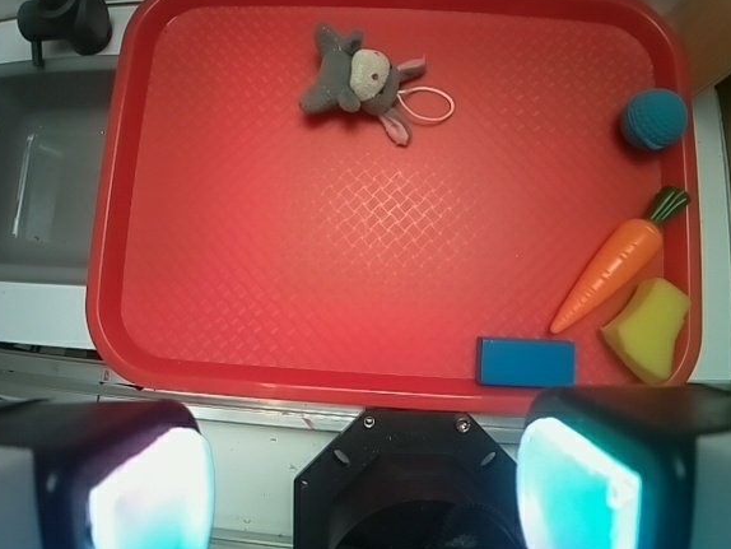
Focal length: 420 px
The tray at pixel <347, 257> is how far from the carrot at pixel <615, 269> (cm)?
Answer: About 16.5 centimetres, straight-line.
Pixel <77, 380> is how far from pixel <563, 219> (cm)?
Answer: About 36.1 centimetres, straight-line.
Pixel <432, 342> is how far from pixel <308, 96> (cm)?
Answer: About 18.2 centimetres, straight-line.
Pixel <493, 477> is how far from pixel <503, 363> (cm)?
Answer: About 6.6 centimetres, straight-line.
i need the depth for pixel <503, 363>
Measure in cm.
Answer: 25.6 centimetres or so.
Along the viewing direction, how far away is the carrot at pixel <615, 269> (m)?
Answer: Estimated at 0.251 metres.
